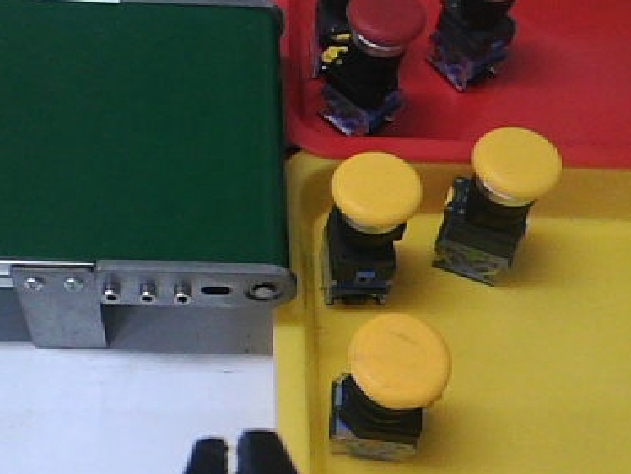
**Before the grasp: does the yellow cap at column 400, row 360 fit within a 80 millimeters grip aperture?**
Yes.

**Depth of the yellow cap at column 400, row 360 from the viewer?**
303 millimeters.

